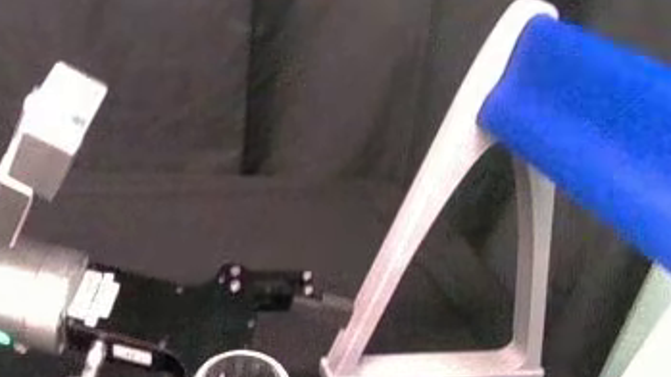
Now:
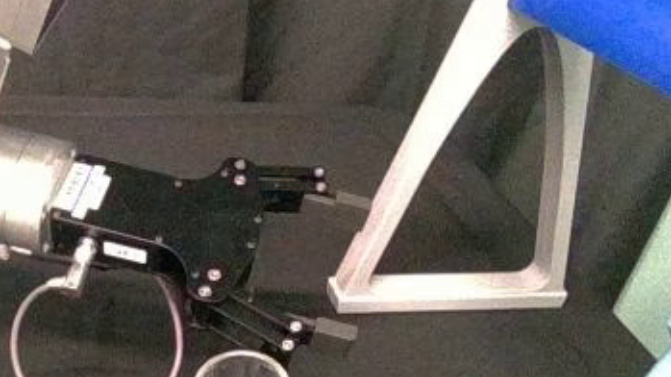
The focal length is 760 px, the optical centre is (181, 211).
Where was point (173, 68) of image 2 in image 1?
[178, 145]
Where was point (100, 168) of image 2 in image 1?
[110, 275]
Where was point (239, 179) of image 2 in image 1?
[234, 285]
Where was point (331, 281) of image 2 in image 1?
[323, 362]
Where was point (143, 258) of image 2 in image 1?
[148, 360]
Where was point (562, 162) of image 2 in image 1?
[533, 255]
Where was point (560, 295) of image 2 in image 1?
[537, 373]
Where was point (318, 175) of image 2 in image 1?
[306, 279]
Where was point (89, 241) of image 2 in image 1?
[100, 344]
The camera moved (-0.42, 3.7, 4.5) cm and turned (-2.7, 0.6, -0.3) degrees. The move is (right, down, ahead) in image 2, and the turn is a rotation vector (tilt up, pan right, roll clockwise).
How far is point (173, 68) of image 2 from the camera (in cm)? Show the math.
Same point in image 1: (178, 145)
Lens distortion: small
Corrected for the turn = (178, 145) rotated by (2.7, -0.6, 0.3) degrees = (170, 109)
Shift in y = 109 - 68 = 41 px
Pixels from centre = 109 - 211 = -102 px
Depth = (focal length × move down - pixels from centre × move ahead) / shift = (760 × 3.7 - (-102) × 4.5) / 41 = (2812 - (-459)) / 41 = 3271 / 41 = 79.8 cm
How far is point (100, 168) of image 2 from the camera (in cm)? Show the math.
Same point in image 1: (110, 275)
Lens distortion: small
Corrected for the turn = (110, 275) rotated by (2.7, -0.6, 0.3) degrees = (102, 239)
Shift in y = 239 - 168 = 71 px
Pixels from centre = 239 - 211 = 28 px
Depth = (focal length × move down - pixels from centre × move ahead) / shift = (760 × 3.7 - 28 × 4.5) / 71 = (2812 - 126) / 71 = 2686 / 71 = 37.8 cm
